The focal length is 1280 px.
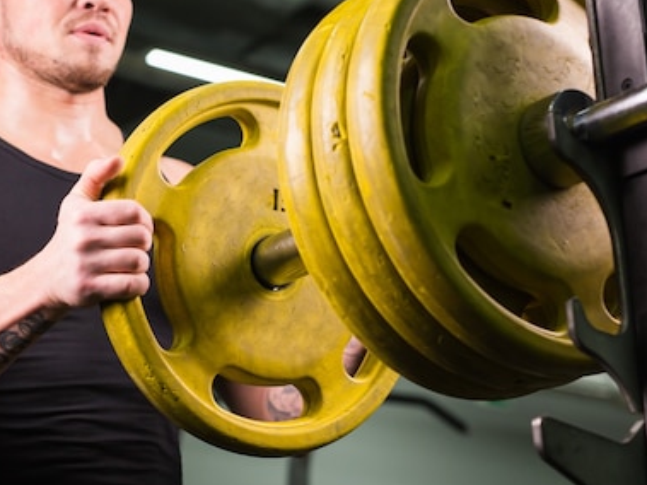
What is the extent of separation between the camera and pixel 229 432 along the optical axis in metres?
1.46

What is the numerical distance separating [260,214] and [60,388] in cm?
35

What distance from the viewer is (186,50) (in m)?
6.10

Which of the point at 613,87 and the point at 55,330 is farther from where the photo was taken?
the point at 55,330

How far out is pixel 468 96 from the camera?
1237 millimetres

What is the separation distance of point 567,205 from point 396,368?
230 millimetres

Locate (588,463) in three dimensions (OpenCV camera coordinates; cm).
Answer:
(21, 18, 103)

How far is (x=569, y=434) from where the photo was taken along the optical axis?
1.02 m

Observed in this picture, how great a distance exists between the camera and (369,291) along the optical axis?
3.85 feet

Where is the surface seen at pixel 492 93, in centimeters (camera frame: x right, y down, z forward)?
(16, -14, 125)

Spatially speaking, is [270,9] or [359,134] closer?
[359,134]

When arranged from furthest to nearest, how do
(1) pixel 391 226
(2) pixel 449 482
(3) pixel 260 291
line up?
(2) pixel 449 482
(3) pixel 260 291
(1) pixel 391 226

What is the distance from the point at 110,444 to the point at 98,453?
0.02 metres

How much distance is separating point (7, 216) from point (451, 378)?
743 mm

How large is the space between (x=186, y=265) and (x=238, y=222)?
93 mm

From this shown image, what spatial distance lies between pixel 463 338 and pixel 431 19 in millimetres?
314

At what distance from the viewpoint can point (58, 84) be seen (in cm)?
190

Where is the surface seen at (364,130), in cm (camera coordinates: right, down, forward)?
(4, -10, 115)

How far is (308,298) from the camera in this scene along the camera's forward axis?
66.1 inches

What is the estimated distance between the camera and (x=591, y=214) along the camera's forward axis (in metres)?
1.28

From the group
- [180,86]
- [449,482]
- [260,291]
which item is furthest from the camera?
[449,482]

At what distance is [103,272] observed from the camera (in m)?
1.34

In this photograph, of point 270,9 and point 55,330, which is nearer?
point 55,330
